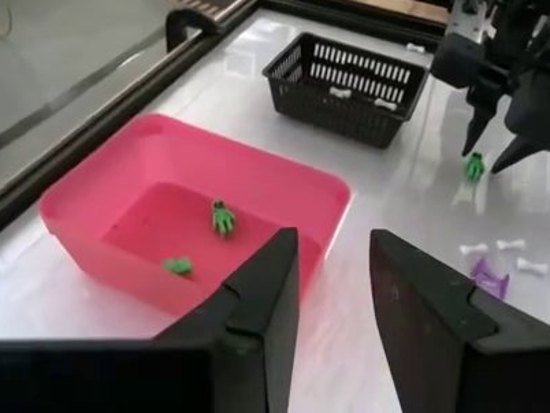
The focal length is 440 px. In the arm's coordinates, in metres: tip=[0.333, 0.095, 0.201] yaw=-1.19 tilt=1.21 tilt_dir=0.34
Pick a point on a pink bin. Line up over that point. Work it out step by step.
Pink bin: pixel (263, 181)
Going straight down, the gripper lands: below the picture
Offset right in the picture ≈ -0.021 m
Offset up in the picture ≈ 0.194 m
Picture right, in the arm's axes = (cos(yaw), sin(yaw)) = (cos(-1.19), sin(-1.19)) = (0.372, -0.928)
Picture up, in the arm's axes = (-sin(yaw), cos(yaw)) = (0.928, 0.372)
Move = offset right · picture right + offset up · picture up = -0.021 · (0.372, -0.928) + 0.194 · (0.928, 0.372) = (0.172, 0.092) m
Goal = tip + move = (0.333, 0.095) + (0.172, 0.092) = (0.505, 0.187) m
Distance to move = √(0.172² + 0.092²) = 0.195 m
Already lined up (within 0.02 m)? 0.195 ≥ 0.02, so no
